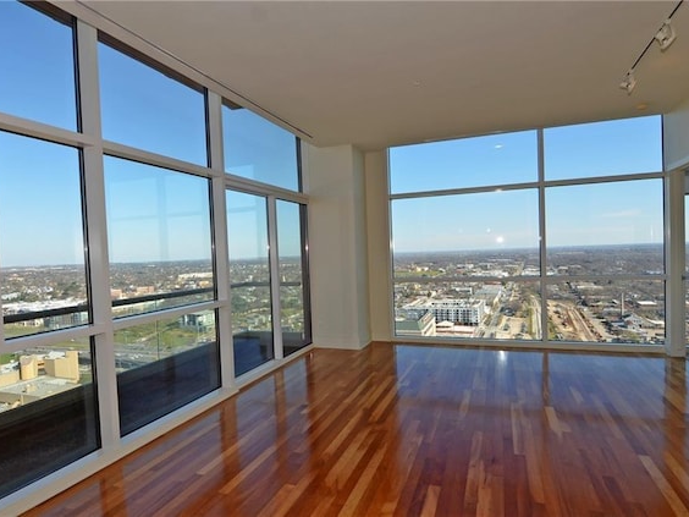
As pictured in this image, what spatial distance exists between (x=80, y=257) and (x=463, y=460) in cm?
294

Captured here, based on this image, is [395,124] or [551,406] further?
[395,124]

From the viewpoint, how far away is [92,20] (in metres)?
2.70

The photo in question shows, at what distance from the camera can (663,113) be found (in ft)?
16.5

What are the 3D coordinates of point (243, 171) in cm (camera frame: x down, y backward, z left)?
(-98, -465, 114)

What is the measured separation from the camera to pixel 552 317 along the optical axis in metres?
5.79

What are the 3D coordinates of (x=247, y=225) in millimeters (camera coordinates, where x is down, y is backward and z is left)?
(-389, -4862, 1146)

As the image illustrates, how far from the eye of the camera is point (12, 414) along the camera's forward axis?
2507 mm

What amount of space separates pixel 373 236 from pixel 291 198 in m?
1.57

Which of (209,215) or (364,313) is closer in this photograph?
(209,215)

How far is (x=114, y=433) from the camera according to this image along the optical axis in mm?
2952

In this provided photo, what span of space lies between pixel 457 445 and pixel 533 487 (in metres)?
0.60

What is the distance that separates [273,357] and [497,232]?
3.62m

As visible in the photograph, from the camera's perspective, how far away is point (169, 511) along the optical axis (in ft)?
7.51

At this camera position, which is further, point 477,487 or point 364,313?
point 364,313

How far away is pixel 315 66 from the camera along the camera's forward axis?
11.2 ft

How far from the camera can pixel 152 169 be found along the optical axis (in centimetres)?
343

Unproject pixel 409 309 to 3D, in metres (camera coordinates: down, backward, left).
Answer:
(0.80, -6.50, -1.02)

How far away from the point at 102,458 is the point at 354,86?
3589 millimetres

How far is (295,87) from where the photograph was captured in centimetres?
382

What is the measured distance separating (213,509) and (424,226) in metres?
4.90

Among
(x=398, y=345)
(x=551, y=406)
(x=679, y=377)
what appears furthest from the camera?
(x=398, y=345)

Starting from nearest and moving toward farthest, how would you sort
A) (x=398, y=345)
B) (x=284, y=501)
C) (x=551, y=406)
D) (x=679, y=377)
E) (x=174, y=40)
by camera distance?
1. (x=284, y=501)
2. (x=174, y=40)
3. (x=551, y=406)
4. (x=679, y=377)
5. (x=398, y=345)
